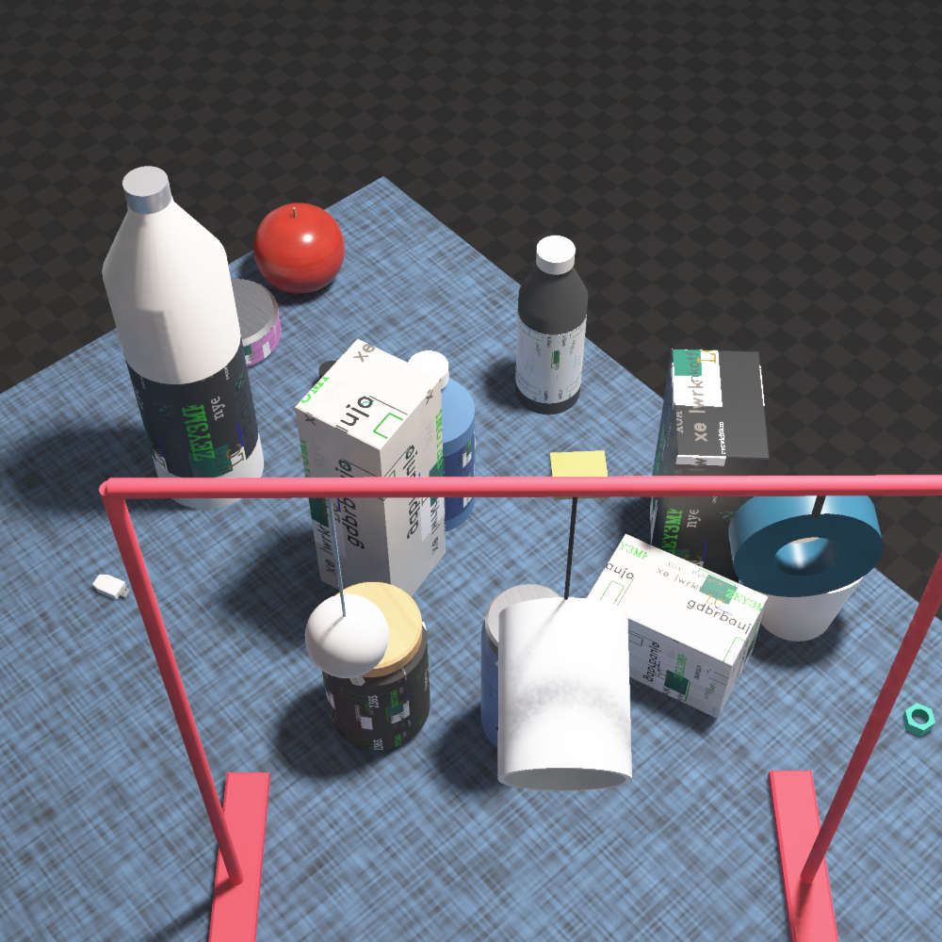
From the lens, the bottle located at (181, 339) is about 105 cm away.
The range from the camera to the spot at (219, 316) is 106 cm.
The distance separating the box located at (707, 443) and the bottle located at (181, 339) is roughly 38 cm.
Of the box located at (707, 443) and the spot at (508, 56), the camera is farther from the spot at (508, 56).
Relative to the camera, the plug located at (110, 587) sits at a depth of 115 cm.
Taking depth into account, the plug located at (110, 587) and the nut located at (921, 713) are 62 cm apart.
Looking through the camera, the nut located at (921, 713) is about 109 cm away.
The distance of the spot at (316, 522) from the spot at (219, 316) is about 17 cm.
